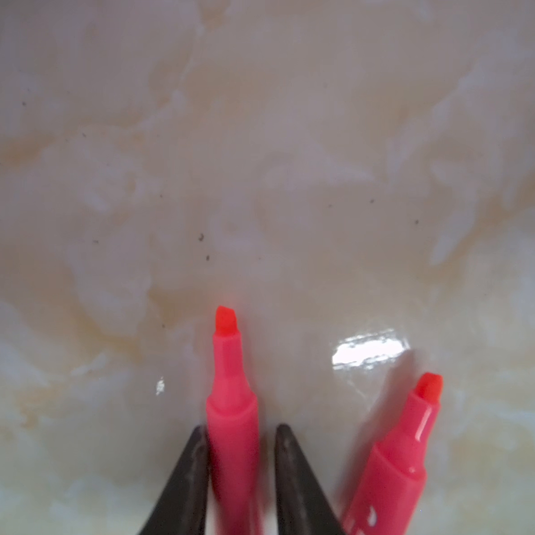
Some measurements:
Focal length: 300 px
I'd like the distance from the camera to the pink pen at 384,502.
0.085 m
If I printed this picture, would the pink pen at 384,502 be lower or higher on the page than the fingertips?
lower
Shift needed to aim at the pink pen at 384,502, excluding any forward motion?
0.040 m right, 0.006 m down
